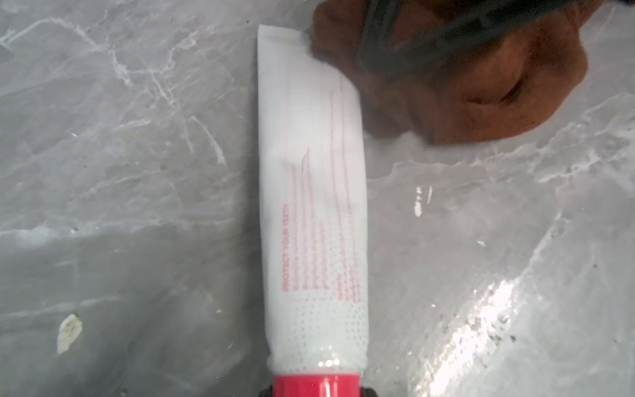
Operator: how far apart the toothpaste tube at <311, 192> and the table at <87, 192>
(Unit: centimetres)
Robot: 9.9
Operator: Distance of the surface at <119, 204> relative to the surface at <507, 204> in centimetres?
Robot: 16.7
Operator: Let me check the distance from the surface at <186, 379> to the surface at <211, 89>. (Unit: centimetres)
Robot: 11.8
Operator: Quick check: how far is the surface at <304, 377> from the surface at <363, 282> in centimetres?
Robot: 3.6
